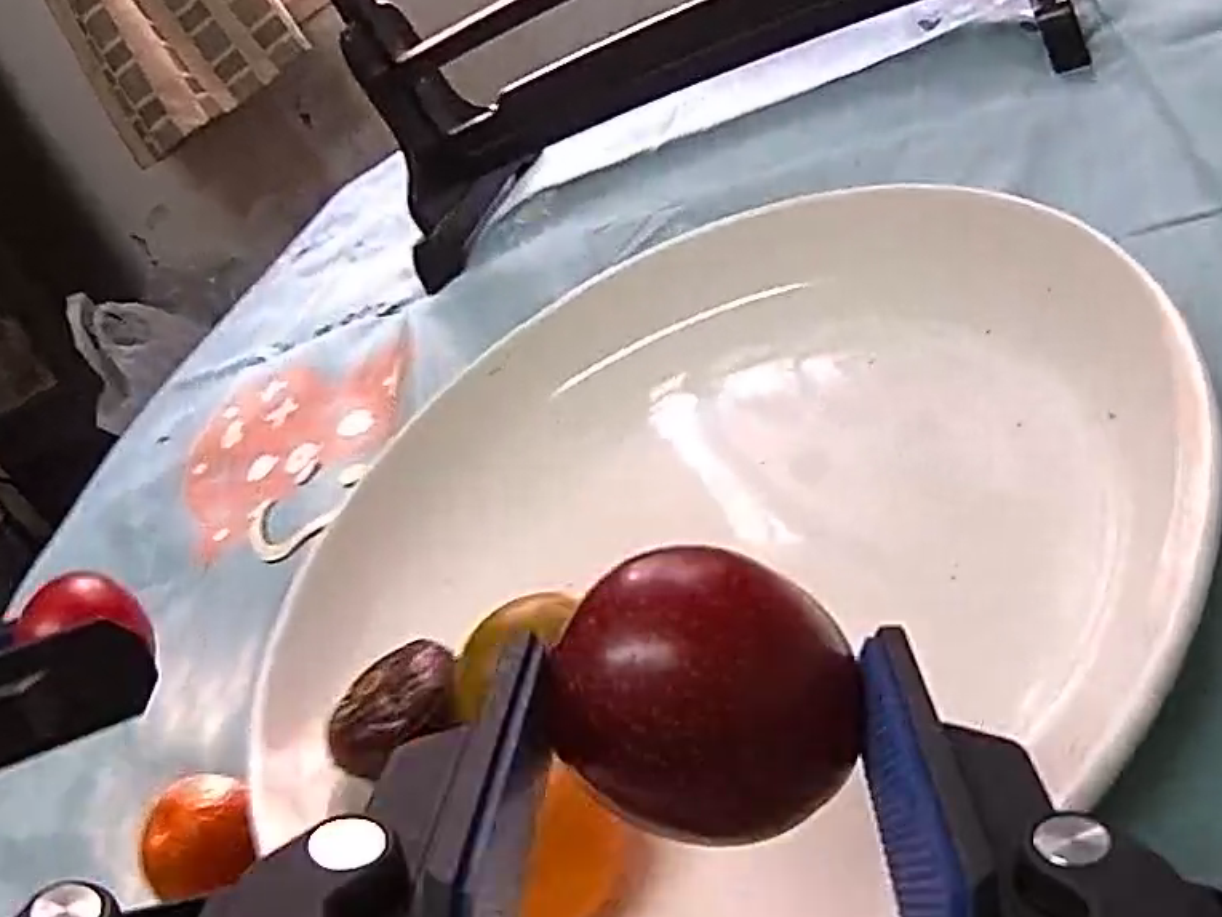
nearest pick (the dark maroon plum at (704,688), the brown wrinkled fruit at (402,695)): The dark maroon plum
